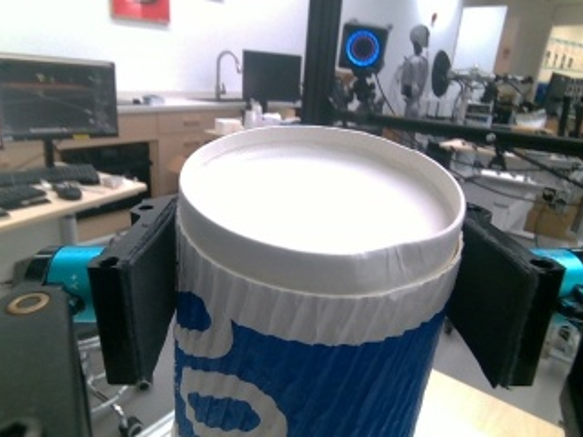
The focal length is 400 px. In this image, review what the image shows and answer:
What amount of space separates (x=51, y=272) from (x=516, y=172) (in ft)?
5.590

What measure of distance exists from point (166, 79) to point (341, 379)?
3322 millimetres

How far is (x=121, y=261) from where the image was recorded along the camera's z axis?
0.073 meters

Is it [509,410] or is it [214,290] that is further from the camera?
[509,410]

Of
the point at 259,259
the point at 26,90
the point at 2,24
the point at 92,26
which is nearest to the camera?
the point at 259,259

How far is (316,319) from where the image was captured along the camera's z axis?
6.8cm

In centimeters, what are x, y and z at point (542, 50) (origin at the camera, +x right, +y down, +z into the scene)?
(294.9, -199.0, 479.6)

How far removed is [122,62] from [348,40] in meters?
2.166

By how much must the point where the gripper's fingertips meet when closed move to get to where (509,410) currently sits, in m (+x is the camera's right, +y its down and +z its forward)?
(0.343, 0.300, 0.532)

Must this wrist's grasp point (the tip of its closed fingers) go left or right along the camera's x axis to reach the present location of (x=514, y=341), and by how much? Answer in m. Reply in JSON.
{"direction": "right", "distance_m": 0.039}

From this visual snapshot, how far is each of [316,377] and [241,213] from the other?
0.109 ft

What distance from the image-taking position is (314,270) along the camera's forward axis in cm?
6.6

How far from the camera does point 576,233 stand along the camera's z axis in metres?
1.695

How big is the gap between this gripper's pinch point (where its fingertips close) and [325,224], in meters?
0.038

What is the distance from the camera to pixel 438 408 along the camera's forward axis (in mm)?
634

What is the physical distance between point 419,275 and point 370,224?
0.043 ft

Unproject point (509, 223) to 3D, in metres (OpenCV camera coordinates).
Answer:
(1.468, 0.031, 2.745)

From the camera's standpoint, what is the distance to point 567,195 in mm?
1440

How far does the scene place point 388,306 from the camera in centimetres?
7.0

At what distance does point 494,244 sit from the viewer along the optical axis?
0.276 ft

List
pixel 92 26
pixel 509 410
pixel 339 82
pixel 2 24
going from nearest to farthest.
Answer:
pixel 509 410, pixel 339 82, pixel 2 24, pixel 92 26

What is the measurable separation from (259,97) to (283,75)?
291mm

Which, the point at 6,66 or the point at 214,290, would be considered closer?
the point at 214,290

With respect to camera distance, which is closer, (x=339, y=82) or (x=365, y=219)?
(x=365, y=219)

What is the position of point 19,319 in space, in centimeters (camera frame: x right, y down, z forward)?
(-4.5, 1.7, 6.2)

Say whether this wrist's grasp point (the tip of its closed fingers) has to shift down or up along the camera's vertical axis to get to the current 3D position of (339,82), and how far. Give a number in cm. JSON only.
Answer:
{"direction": "up", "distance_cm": 45.9}

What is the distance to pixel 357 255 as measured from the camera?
6.6 cm
